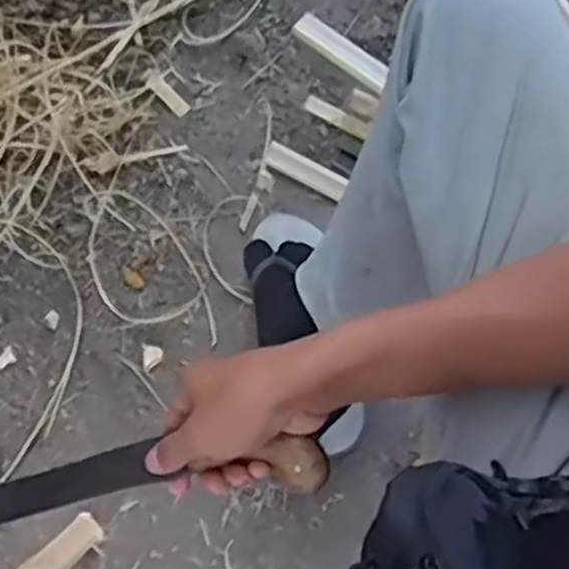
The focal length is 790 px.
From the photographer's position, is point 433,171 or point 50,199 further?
point 50,199

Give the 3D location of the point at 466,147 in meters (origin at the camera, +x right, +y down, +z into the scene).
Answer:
(0.122, -0.092, 0.523)

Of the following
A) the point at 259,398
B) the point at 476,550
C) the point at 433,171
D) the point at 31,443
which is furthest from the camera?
the point at 31,443

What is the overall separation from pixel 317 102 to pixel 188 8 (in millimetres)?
212

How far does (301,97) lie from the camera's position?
3.003 feet

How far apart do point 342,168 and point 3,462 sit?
18.71 inches

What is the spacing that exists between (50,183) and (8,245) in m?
0.081

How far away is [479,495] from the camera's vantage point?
0.358 meters

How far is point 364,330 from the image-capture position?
443mm

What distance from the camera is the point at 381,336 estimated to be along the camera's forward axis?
17.38 inches

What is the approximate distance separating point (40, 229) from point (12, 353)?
0.136 meters

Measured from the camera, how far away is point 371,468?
0.804 meters

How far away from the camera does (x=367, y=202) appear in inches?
24.07

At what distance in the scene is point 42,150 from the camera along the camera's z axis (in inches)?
34.18

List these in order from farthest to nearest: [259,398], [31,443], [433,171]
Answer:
1. [31,443]
2. [433,171]
3. [259,398]

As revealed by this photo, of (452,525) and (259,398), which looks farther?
(259,398)

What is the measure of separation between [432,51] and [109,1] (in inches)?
22.75

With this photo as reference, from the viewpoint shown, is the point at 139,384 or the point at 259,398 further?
the point at 139,384

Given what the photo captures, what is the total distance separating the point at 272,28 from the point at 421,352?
2.038 ft

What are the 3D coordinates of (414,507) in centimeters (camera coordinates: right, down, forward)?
(5.7, 9.7, 34.7)

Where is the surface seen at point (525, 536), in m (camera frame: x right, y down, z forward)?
(0.094, 0.098, 0.312)

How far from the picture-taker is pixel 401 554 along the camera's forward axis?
13.64 inches

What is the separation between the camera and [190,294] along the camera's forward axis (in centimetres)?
86.6
